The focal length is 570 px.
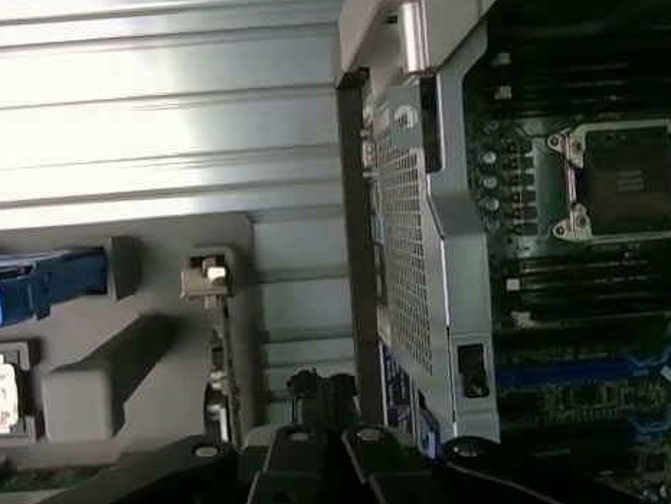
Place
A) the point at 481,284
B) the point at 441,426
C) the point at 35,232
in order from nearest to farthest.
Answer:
1. the point at 481,284
2. the point at 441,426
3. the point at 35,232

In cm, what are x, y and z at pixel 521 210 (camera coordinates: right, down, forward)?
(11.6, -2.6, 36.1)

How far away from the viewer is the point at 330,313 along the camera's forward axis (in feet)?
1.237

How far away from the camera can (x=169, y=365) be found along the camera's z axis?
365 millimetres

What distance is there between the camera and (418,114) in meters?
0.218

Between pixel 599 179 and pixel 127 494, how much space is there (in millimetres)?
352

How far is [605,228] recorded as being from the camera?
0.369 m

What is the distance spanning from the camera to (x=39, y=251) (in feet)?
1.140

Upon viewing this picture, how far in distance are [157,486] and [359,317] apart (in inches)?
10.81

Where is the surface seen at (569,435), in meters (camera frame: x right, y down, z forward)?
(0.148, 0.117, 0.378)

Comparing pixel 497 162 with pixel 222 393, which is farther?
pixel 497 162

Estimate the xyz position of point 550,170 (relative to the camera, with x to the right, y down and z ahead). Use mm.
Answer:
(134, -51, 363)

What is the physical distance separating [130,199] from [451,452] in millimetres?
306

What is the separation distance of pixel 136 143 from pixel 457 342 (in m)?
0.249

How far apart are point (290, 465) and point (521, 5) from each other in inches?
10.88

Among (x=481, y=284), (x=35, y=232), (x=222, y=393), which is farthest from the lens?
(x=35, y=232)

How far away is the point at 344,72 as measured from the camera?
31.4cm

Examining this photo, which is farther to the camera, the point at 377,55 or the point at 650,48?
the point at 650,48

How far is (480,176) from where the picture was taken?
0.358m

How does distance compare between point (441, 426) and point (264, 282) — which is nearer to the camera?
point (441, 426)

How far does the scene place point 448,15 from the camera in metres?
0.204

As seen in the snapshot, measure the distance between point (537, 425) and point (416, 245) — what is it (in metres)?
0.197

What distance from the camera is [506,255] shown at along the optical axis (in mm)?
364
